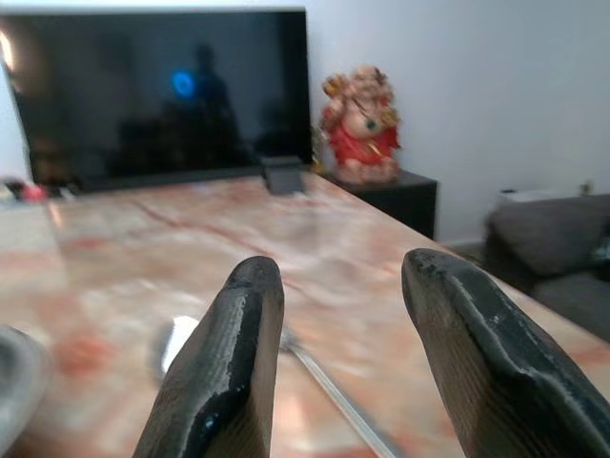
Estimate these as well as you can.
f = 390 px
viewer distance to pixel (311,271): 38.9 cm.
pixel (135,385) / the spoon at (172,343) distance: 3.3 cm.
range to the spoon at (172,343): 24.9 cm.
